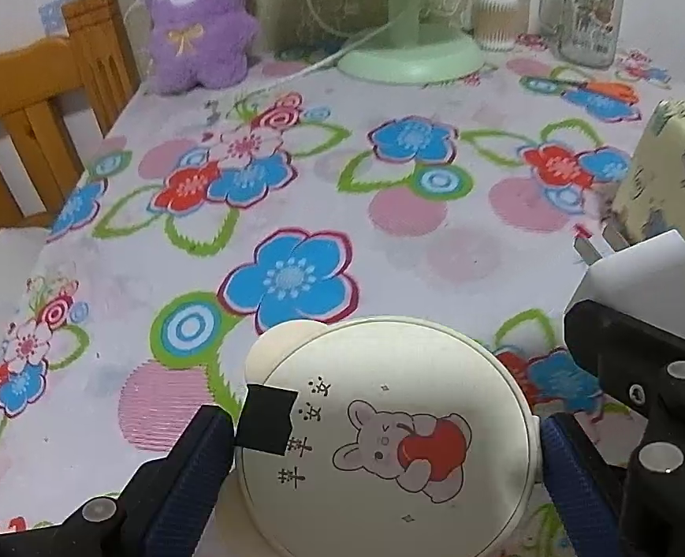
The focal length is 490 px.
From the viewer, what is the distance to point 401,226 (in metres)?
0.315

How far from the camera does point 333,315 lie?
268 millimetres

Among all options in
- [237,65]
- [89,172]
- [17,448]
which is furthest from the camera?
[237,65]

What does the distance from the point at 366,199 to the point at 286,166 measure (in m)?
0.084

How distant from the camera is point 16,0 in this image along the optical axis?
0.481 m

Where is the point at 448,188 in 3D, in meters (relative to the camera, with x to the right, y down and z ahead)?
(0.076, -0.065, 0.340)

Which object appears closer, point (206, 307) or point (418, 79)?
point (206, 307)

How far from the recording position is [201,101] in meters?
0.501

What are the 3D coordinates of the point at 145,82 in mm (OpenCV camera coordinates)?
(-268, -261, 577)

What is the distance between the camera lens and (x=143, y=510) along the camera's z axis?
0.075 metres

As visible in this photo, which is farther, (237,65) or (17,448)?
(237,65)

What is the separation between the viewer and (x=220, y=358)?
25.5 cm

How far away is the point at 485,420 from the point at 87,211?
0.379 metres

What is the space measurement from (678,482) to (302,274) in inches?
9.98

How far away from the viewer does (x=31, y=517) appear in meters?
0.192

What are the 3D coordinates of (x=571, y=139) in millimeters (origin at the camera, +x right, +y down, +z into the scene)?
(198, -123, 379)

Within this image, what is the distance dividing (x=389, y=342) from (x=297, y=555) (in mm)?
59

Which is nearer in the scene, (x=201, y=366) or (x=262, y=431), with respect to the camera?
(x=262, y=431)

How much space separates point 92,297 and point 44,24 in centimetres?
49.6

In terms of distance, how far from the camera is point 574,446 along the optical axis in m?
0.088

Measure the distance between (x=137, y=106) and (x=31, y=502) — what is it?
1.522ft

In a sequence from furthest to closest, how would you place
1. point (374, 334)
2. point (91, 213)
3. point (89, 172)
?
point (89, 172) → point (91, 213) → point (374, 334)

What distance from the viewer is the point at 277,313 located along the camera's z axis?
273mm
